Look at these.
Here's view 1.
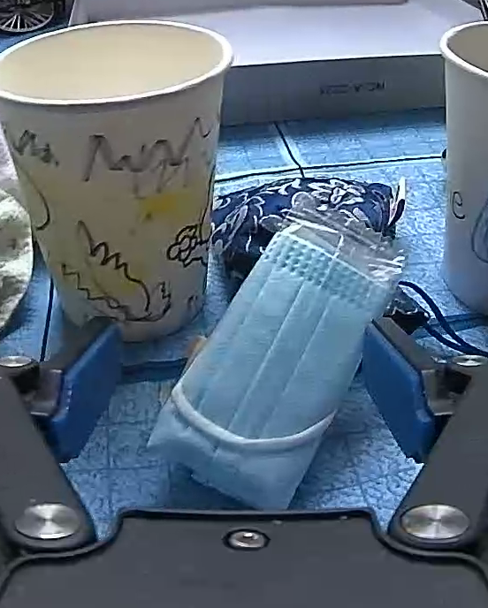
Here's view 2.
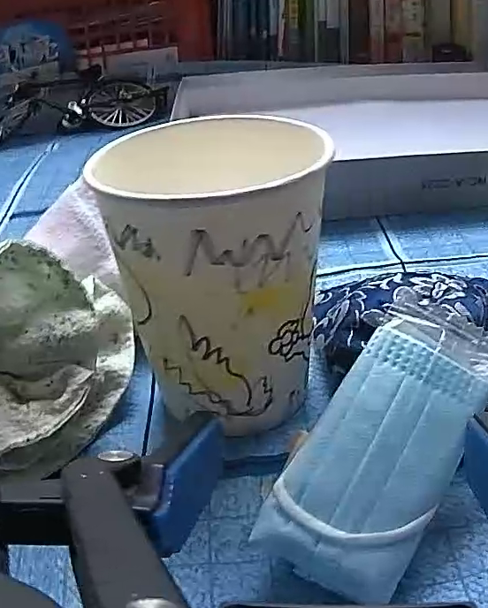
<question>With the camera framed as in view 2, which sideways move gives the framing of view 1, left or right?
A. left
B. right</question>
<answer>B. right</answer>
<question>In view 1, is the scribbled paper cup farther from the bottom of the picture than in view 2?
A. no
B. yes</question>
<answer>B. yes</answer>
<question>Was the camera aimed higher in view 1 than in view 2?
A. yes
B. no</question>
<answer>B. no</answer>
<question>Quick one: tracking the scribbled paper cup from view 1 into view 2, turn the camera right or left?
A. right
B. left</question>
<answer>A. right</answer>
